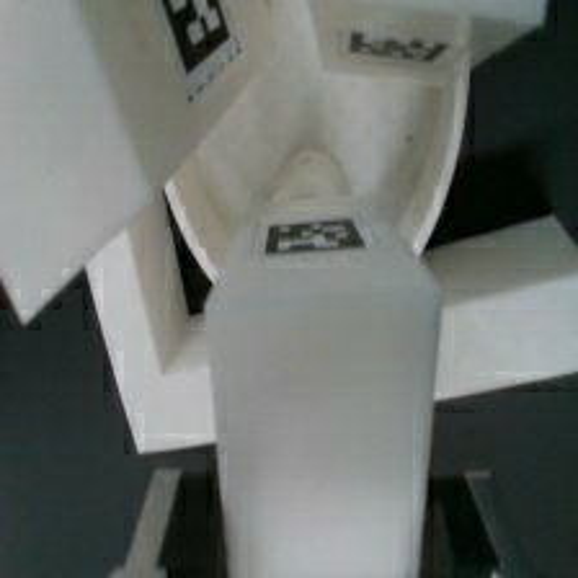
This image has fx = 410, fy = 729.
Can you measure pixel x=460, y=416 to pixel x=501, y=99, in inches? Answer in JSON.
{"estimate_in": 3.1}
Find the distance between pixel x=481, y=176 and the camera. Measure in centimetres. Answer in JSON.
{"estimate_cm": 15.5}
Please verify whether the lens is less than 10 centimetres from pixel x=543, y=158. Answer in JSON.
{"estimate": false}
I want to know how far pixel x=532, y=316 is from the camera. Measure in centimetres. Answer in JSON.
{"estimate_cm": 13.3}
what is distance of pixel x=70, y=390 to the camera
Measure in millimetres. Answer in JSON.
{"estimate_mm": 208}
